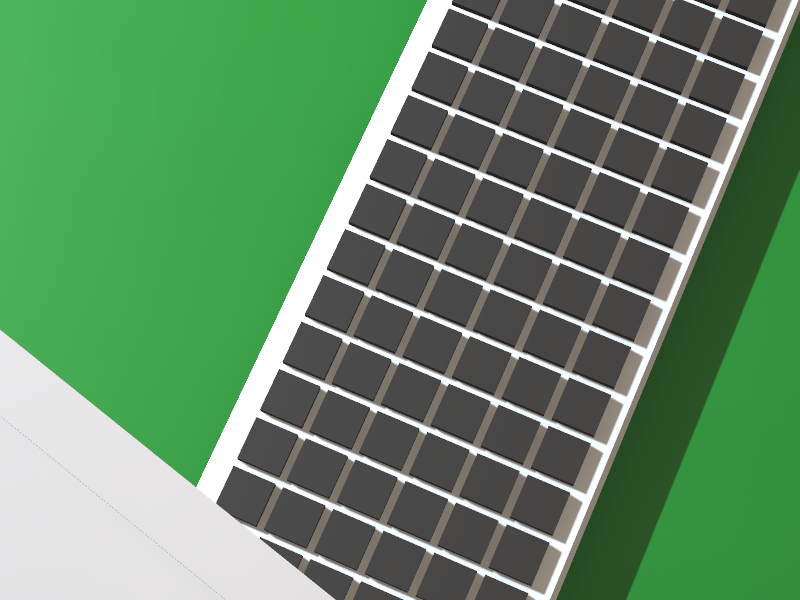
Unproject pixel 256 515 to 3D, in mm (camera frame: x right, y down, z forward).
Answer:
(-50, 74, 680)

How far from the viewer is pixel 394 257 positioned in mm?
707

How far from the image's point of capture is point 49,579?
0.282 m

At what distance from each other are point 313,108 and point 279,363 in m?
0.105

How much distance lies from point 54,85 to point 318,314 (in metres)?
0.141

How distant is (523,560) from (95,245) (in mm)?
196

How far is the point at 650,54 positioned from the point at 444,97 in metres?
0.079

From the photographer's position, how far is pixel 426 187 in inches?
28.14

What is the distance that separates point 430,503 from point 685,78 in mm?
185

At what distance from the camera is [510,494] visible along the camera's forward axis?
0.684 m

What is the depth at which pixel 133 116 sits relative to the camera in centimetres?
74.2

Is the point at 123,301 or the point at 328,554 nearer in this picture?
the point at 328,554

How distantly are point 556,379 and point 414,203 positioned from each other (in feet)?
0.271

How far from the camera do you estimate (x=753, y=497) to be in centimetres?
69.8

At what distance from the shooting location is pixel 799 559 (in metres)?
0.691

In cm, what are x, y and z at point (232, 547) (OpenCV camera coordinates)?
(-2.4, 3.6, 28.3)

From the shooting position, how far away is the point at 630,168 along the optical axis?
0.717m

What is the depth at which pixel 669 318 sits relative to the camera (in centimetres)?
70.4

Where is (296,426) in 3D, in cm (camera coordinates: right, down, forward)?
(-3.6, 4.4, 69.2)
